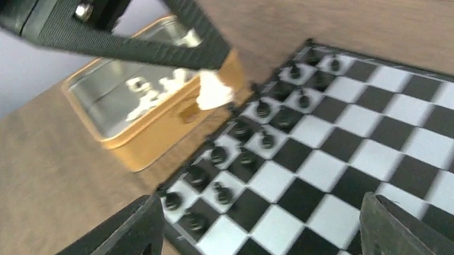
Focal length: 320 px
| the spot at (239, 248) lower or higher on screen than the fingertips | lower |
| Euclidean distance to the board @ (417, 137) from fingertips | 8.6 inches |
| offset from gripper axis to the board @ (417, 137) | 5.3 inches to the right, 2.7 inches down |
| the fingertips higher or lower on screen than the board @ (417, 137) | lower |
